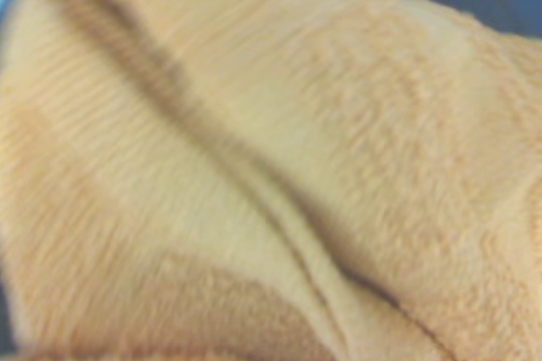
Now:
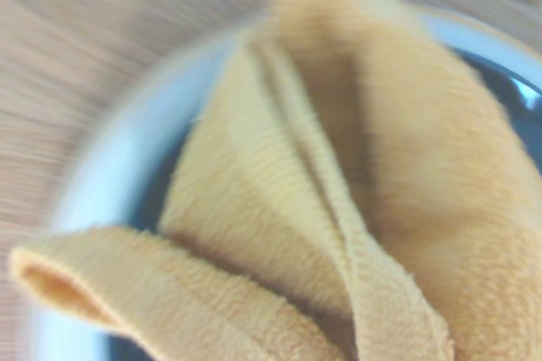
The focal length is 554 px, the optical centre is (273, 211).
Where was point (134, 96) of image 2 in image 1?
out of view
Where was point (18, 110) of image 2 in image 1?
out of view
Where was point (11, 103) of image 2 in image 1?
out of view
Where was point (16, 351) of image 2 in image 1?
out of view
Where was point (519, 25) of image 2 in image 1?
out of view
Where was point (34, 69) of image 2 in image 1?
out of view
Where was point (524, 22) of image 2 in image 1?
out of view
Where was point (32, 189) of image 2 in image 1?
out of view
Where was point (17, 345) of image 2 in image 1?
out of view
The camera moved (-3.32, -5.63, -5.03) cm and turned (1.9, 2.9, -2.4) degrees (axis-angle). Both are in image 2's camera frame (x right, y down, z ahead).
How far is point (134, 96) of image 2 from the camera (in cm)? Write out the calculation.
Match in image 1: out of view, so can't triangulate
Depth by eye ≈ 21.2 cm
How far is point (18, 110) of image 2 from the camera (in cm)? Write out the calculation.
Match in image 1: out of view, so can't triangulate
Depth by eye ≈ 20.9 cm
